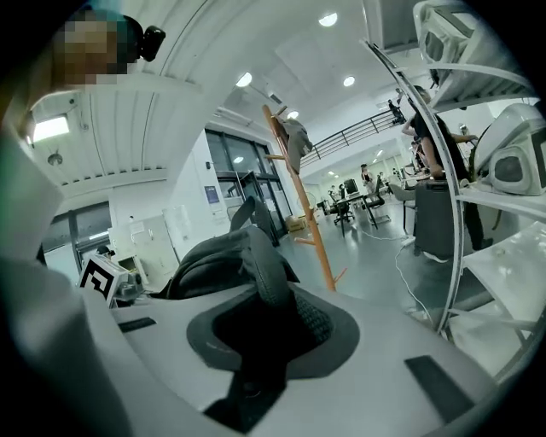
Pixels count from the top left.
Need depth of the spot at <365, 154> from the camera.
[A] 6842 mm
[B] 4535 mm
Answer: [B]
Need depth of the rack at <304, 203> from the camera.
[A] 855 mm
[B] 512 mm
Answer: [B]
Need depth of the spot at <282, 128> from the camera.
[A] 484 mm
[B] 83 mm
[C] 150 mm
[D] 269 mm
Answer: [A]
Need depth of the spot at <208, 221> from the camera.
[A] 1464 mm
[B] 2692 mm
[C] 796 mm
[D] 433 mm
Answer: [B]
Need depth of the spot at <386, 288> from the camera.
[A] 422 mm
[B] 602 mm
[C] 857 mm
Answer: [C]
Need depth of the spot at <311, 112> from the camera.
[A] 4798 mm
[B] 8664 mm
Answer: [A]
